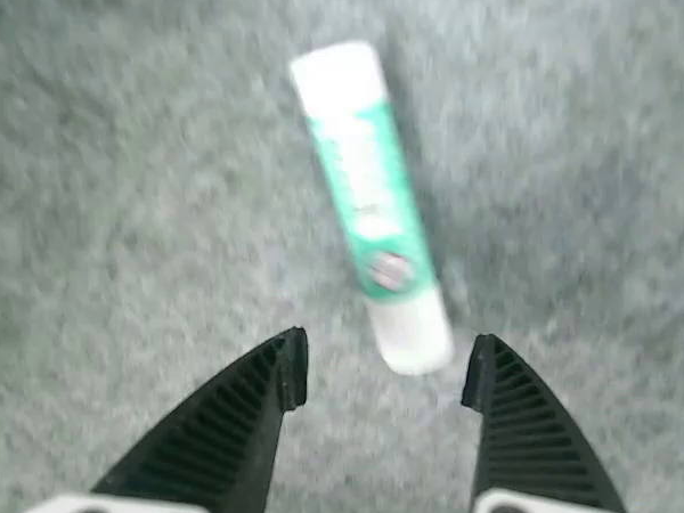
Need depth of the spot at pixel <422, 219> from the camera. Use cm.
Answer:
14.8
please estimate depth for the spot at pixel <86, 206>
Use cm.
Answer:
14.8
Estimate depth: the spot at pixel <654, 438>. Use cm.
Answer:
16.7
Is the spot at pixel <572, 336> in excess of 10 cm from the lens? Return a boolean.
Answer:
True
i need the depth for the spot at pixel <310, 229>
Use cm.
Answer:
14.9
